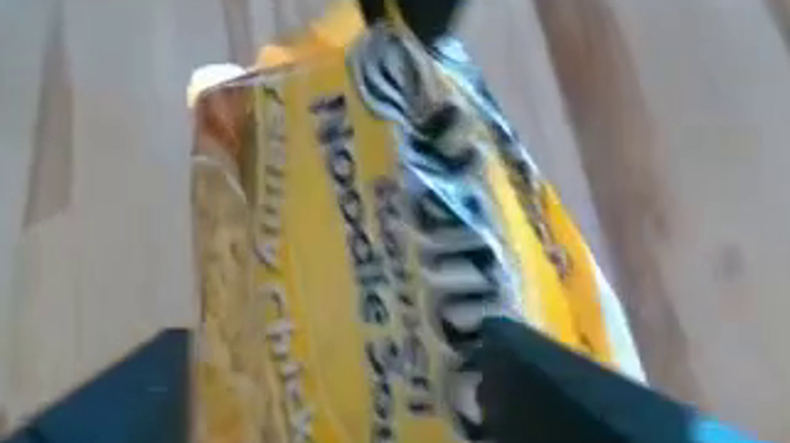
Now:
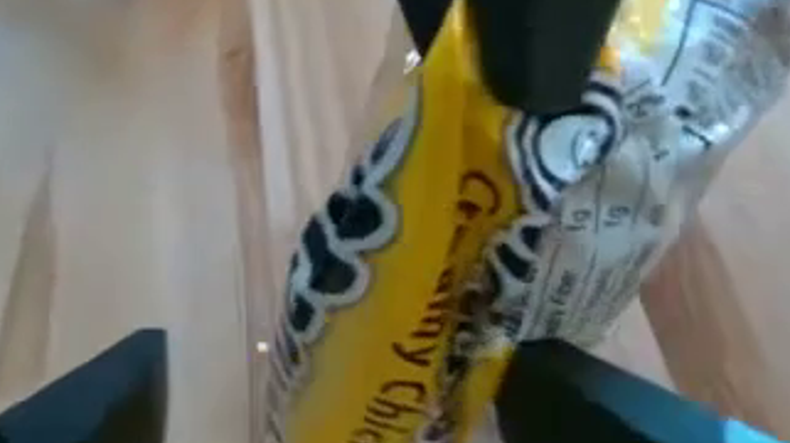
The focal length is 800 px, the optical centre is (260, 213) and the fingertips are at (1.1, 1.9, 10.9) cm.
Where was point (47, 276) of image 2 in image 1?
[66, 117]
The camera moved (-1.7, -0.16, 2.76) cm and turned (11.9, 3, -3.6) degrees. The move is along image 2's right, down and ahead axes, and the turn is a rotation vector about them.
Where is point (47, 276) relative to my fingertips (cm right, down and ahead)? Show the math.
Same point in image 1: (66, 117)
Lens distortion: small
Without the rotation = (66, 117) rotated by (-11.9, -3, 3.6) degrees = (23, 270)
Disparity in x = 23 - 47 = -24 px
Pixels from centre = 23 - 260 = -237 px
Depth = (focal length · move right - pixels from centre · move ahead) / disparity = (800 · (-1.7) - (-237) · 2.76) / (-24) = (-1360 - (-654.12)) / (-24) = -705.88 / (-24) = 29.4 cm
Right of the camera = (x - centre x) · depth / focal length = (47 - 260) · 29.4 / 800 = -7.8 cm
Down from the camera = (y - centre y) · depth / focal length = (276 - 213) · 29.4 / 800 = 2.3 cm
From the fingertips = (right, down, depth) - fingertips = (-7.8, 2.3, 29.4) - (1.1, 1.9, 10.9) = (-8.9, 0.4, 18.5) cm
Is that point where the fingertips would close? no
